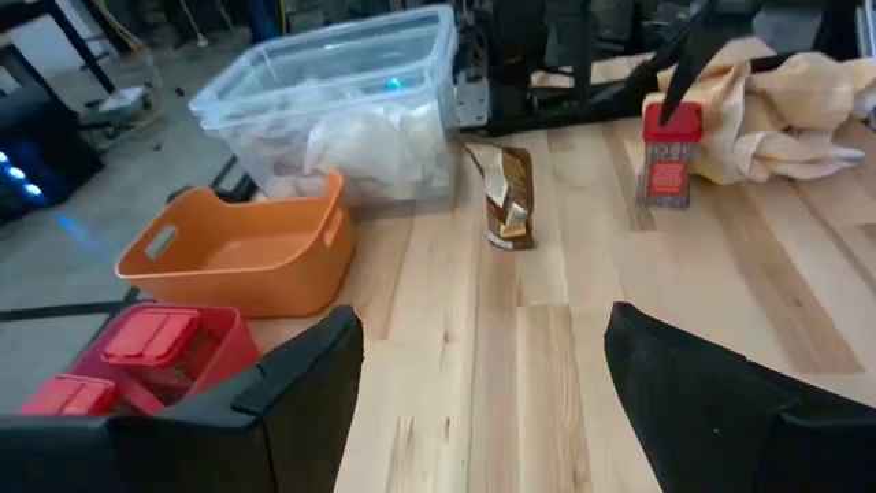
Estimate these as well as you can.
**How far off is the red spice box @ 667,158 from the hand's fingertips?**
around 35.6 centimeters

